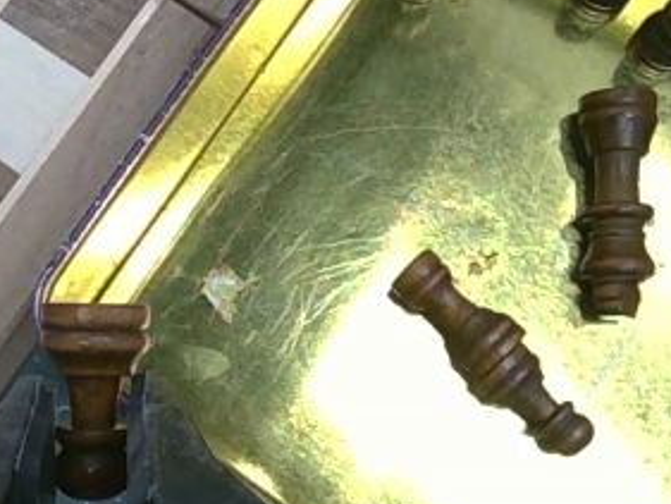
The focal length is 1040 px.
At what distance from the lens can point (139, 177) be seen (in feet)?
0.74

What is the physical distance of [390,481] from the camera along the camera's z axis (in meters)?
0.26

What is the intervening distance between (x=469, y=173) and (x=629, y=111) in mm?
40

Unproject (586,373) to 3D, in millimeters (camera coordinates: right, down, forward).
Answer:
(59, 30, 266)

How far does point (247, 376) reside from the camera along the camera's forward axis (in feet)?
0.86

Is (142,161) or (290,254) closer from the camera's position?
(142,161)

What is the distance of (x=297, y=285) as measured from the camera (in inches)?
10.51

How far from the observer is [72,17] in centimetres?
25.7

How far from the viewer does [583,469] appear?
262 millimetres

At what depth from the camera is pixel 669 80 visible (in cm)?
28.1

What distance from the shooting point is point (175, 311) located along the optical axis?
0.26 metres

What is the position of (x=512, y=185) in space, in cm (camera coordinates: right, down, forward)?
(4.3, -1.7, 27.4)

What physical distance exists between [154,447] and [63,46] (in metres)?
0.17

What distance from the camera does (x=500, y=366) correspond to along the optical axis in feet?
0.82

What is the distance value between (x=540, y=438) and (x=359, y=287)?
0.06m

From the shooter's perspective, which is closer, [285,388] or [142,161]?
[142,161]

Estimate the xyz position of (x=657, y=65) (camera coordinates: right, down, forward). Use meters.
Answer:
(0.078, -0.046, 0.278)

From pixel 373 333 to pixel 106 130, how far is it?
0.275ft

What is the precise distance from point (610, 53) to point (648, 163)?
3.0 centimetres

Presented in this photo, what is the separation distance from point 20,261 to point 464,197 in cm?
11.3
